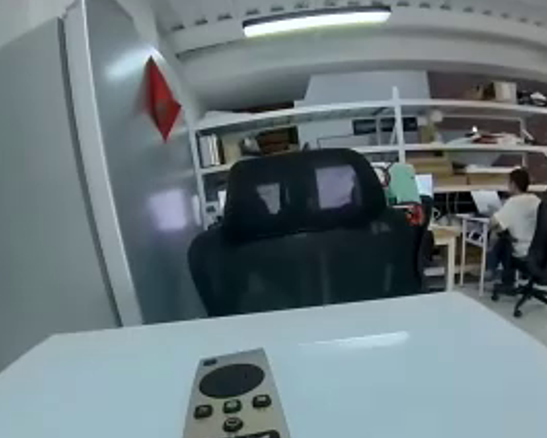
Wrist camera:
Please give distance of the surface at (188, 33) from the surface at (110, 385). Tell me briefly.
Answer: Approximately 3.40m.
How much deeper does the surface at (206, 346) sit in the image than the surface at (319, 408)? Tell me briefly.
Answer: The surface at (206, 346) is 0.09m farther back.
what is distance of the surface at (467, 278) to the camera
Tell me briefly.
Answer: Close to 2.99m.
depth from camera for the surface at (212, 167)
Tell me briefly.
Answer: I'd estimate 2.85m.
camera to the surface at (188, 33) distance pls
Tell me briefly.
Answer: I'd estimate 2.89m.
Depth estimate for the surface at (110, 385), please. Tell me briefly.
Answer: That's 0.18m.
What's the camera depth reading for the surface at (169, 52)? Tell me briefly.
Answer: Maybe 2.81m.
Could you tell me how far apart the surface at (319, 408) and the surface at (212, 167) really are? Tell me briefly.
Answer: Around 2.83m.
